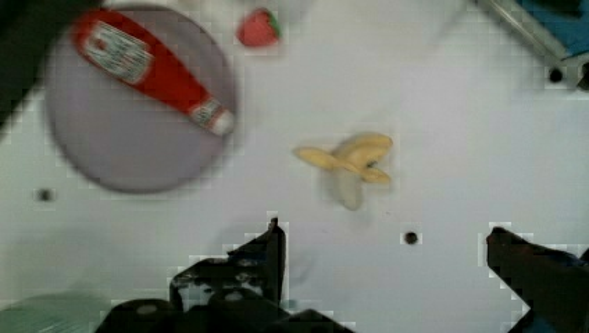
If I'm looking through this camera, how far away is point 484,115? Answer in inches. Close to 23.2 inches.
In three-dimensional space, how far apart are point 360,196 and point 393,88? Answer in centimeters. Around 15.6 centimeters, point to point.
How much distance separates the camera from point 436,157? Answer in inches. The camera is 22.9 inches from point 436,157.
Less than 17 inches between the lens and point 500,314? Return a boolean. False
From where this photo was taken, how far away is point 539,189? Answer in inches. Estimated at 22.7 inches.
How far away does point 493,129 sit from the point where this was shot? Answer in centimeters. Somewhere near 58.6 centimeters.
